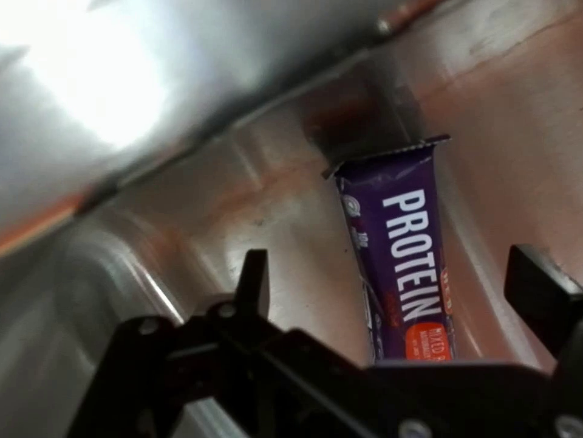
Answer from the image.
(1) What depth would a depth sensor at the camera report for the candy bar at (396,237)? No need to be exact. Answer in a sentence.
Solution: The candy bar at (396,237) lies at roughly 0.18 metres from the camera.
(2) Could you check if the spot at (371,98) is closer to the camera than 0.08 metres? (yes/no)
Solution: No
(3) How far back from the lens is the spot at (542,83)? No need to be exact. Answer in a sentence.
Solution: The depth at the spot at (542,83) is 0.18 metres.
